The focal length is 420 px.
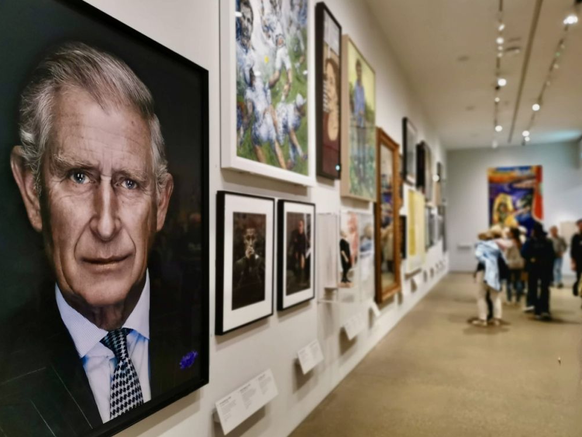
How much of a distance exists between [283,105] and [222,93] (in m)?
0.85

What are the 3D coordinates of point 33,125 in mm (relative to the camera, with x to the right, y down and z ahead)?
(-910, -329, 1484)

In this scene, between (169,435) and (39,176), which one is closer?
(39,176)

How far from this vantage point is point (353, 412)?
4.01 m

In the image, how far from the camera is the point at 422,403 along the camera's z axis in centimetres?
420

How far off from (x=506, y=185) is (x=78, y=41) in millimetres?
19378

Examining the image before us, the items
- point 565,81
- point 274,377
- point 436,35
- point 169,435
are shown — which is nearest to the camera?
point 169,435

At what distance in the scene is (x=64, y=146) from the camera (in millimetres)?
1592

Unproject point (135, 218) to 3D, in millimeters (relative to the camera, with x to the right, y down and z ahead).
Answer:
(-706, 0, 1914)

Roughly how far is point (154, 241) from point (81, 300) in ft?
1.50

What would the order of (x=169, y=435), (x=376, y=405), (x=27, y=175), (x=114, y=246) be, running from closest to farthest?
(x=27, y=175)
(x=114, y=246)
(x=169, y=435)
(x=376, y=405)

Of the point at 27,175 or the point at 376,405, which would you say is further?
the point at 376,405

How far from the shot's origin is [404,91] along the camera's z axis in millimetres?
9078

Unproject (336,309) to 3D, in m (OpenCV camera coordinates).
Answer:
(0.49, 1.00, 4.60)

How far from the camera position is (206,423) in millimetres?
2420

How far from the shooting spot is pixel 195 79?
7.63 feet

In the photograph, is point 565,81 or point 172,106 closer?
point 172,106

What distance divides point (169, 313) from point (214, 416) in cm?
80

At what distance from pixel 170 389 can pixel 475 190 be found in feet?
62.1

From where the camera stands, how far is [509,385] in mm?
4741

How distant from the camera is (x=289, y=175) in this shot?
10.9 ft

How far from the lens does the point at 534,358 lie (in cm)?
573

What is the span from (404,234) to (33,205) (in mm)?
7332
